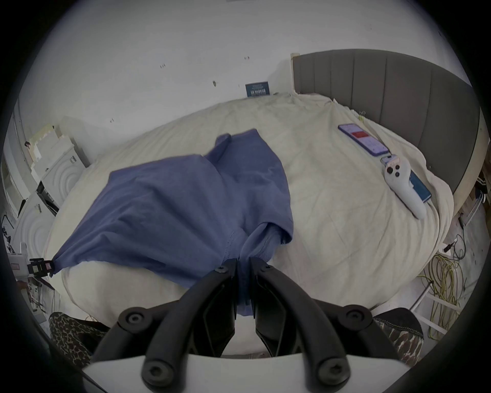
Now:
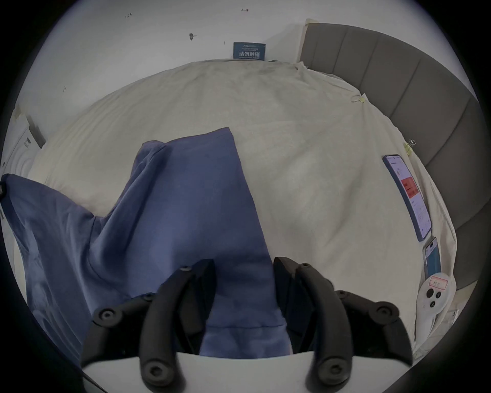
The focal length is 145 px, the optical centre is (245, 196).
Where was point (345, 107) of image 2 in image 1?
[314, 111]
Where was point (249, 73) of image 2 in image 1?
[260, 106]
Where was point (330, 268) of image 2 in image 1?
[297, 153]
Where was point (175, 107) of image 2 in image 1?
[228, 126]
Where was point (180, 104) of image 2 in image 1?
[230, 125]
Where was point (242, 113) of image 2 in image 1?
[261, 124]
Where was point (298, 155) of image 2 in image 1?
[283, 132]
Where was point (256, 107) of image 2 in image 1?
[266, 121]
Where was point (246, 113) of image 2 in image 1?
[262, 124]
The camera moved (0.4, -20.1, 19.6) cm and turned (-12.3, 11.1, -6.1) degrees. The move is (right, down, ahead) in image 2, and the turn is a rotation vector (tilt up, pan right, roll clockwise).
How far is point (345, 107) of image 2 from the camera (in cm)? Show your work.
In image 1: (314, 111)
Lens distortion: too large to triangulate
Estimated depth ≈ 21.8 cm
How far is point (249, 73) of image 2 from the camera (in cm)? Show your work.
In image 1: (260, 106)
Lens distortion: too large to triangulate
Estimated depth ≈ 29.7 cm
